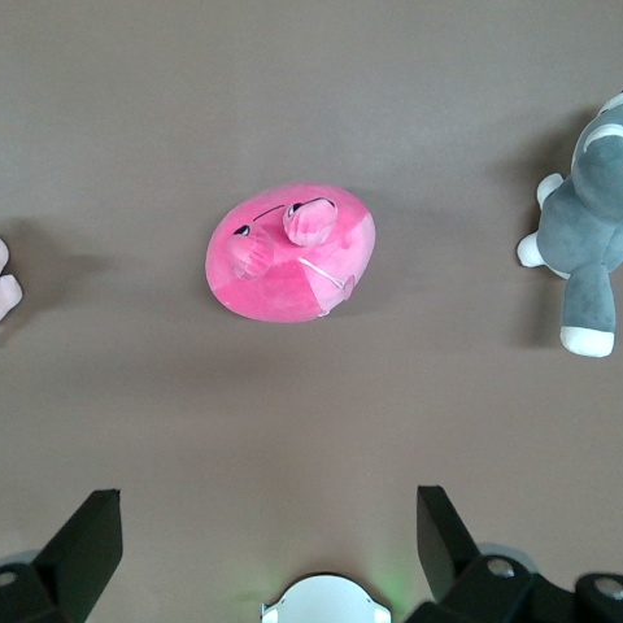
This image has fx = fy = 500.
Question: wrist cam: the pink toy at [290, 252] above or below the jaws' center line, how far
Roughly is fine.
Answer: 3 inches up

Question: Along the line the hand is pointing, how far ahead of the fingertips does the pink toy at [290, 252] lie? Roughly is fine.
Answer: 13 inches

